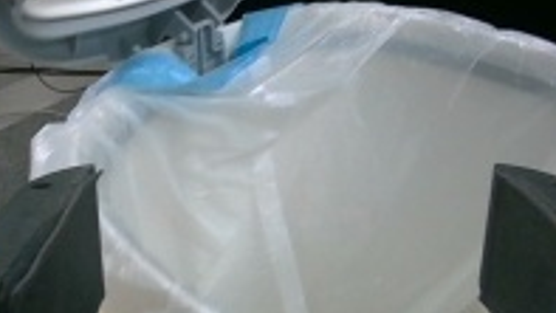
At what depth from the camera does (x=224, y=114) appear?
238 millimetres

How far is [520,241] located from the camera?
93 millimetres

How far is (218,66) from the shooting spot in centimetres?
25.4

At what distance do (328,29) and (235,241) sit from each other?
10.2 centimetres

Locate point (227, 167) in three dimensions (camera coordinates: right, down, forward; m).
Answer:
(-0.022, 0.005, 0.256)

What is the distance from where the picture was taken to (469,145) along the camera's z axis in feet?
0.901

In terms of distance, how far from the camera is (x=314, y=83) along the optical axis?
267 mm

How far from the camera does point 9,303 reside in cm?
6.6

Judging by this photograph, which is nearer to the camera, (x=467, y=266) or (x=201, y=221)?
(x=201, y=221)

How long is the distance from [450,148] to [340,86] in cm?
5.7

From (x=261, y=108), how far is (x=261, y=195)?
0.144 feet

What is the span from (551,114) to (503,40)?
0.036 meters

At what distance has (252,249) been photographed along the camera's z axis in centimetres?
27.1

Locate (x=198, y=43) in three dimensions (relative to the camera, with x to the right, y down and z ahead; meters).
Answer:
(-0.031, -0.044, 0.241)

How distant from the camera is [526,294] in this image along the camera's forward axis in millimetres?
92

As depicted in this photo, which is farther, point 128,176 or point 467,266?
point 467,266

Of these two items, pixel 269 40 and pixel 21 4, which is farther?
pixel 269 40

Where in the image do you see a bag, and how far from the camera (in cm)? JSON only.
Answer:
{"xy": [382, 190], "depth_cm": 28.9}
